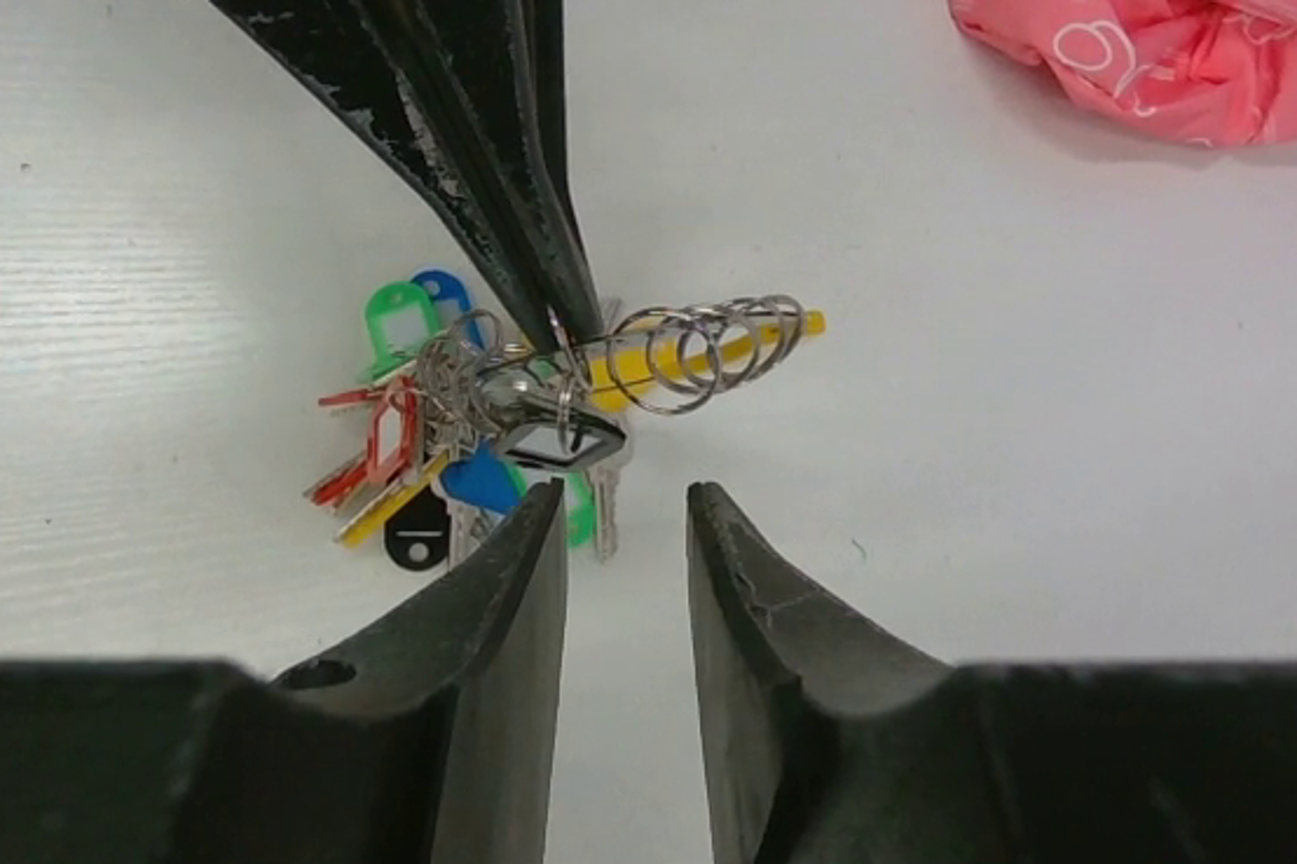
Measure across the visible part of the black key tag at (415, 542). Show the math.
Actual size ≈ 2.4 cm
Edges: (396, 562), (449, 509)
Size in the image = √((449 - 396)² + (562 - 509)²) = 75 px
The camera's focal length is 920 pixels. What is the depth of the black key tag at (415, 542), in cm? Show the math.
Depth = focal length · actual size / size in the image = 920 · 2.4 / 75 = 29.4 cm
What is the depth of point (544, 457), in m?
0.189
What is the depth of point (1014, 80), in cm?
41.9
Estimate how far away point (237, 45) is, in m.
0.302
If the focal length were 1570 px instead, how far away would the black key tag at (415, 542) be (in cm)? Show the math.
Depth = focal length · actual size / size in the image = 1570 · 2.4 / 75 = 50.2 cm
